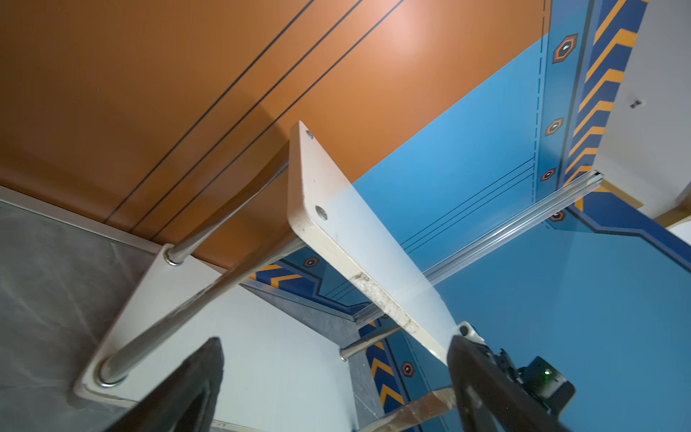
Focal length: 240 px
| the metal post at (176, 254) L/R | Left |
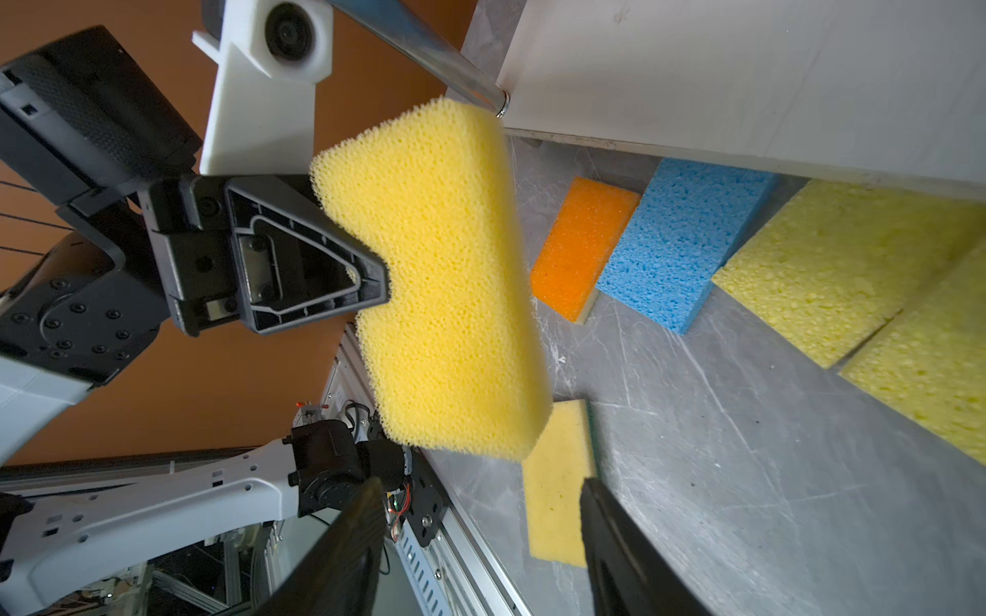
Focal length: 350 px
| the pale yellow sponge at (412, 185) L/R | Left |
